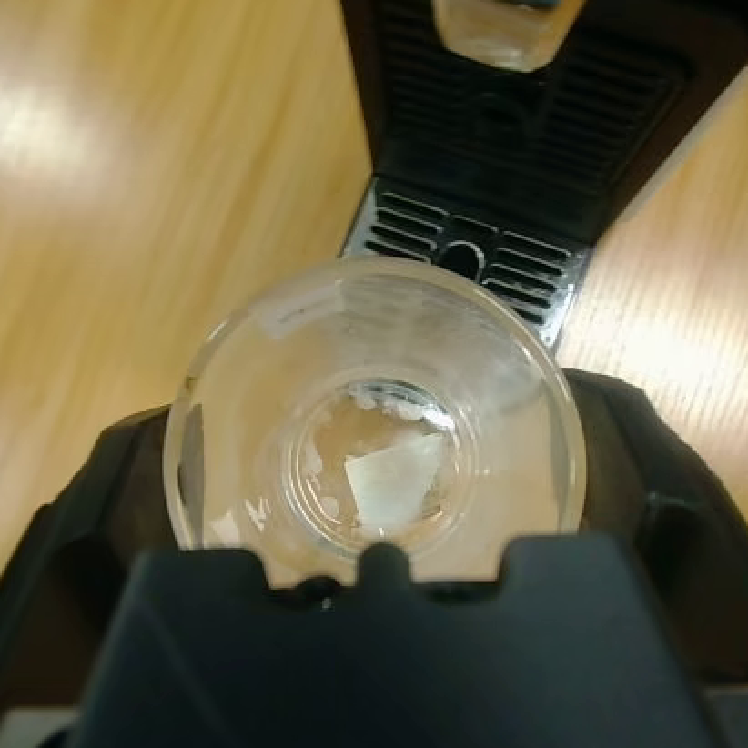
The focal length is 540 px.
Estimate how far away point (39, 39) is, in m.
0.237
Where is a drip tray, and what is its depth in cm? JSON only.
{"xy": [532, 270], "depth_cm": 18.9}
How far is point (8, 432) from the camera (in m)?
0.224
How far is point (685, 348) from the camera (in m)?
0.207
